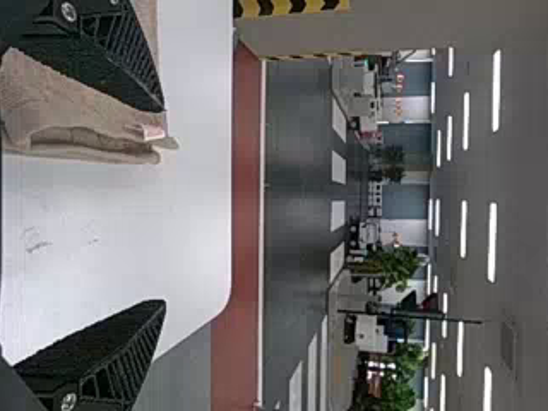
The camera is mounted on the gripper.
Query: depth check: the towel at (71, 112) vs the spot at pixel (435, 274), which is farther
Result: The spot at pixel (435, 274)
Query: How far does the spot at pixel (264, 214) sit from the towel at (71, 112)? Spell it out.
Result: Three hundred two centimetres
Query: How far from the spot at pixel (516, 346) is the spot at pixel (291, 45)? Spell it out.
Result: Four hundred seventy-one centimetres
